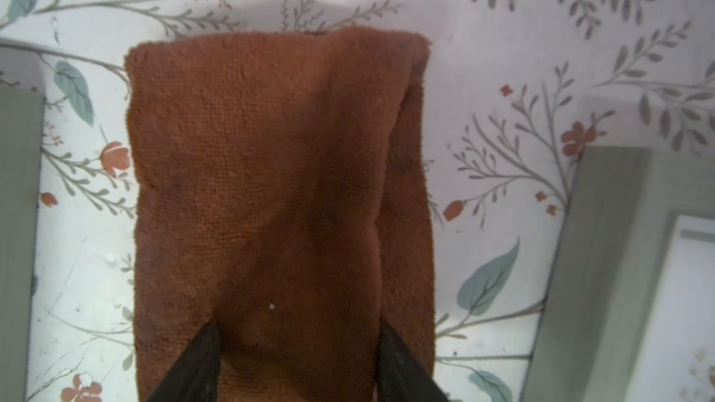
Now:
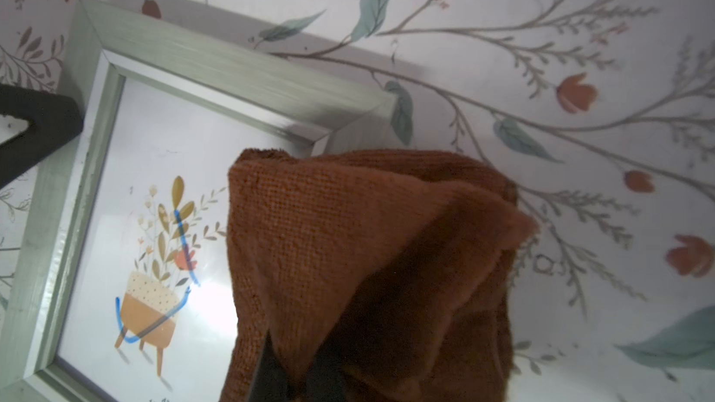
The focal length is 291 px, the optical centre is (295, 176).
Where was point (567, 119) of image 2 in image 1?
hidden
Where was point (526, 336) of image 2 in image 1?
hidden
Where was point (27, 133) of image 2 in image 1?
moved
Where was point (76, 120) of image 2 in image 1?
out of view
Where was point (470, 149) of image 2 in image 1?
hidden
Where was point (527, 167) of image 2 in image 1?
hidden
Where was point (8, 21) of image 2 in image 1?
out of view
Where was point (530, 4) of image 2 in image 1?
out of view
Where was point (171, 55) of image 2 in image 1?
out of view
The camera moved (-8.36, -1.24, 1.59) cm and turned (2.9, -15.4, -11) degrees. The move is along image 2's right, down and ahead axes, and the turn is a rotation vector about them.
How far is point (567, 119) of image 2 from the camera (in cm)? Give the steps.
Same point in image 1: hidden, so can't triangulate
Depth by eye ≈ 9.6 cm
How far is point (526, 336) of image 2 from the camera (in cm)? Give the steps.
Same point in image 1: hidden, so can't triangulate
Depth by eye ≈ 10.2 cm
